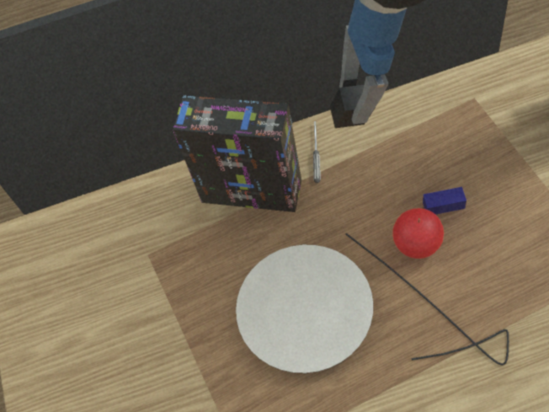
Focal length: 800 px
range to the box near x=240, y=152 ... 1.22 metres
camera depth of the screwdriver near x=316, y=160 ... 1.40 metres
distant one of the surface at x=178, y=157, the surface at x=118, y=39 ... the surface at x=178, y=157
